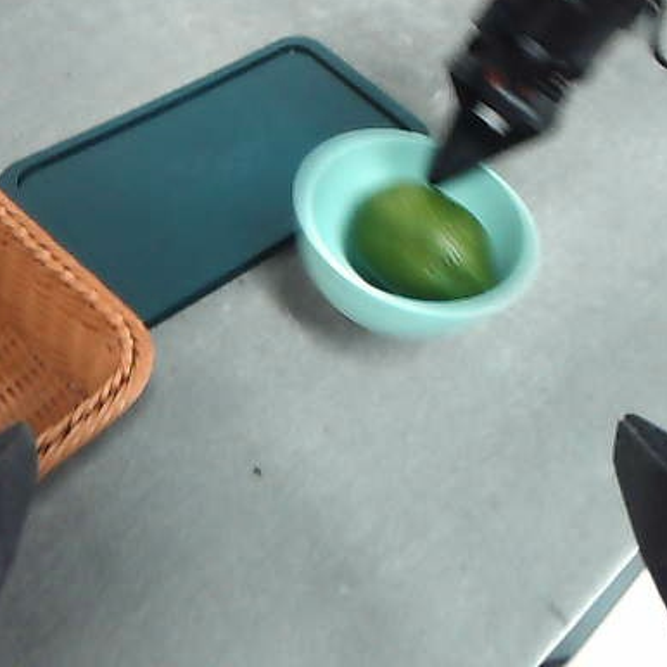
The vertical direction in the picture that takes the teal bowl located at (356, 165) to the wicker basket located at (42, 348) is down.
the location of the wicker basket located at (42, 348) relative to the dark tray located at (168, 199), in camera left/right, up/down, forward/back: 5.1 centimeters left, 8.7 centimeters down and 8.4 centimeters back
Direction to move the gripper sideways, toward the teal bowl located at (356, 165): right.
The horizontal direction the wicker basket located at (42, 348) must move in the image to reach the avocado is right.
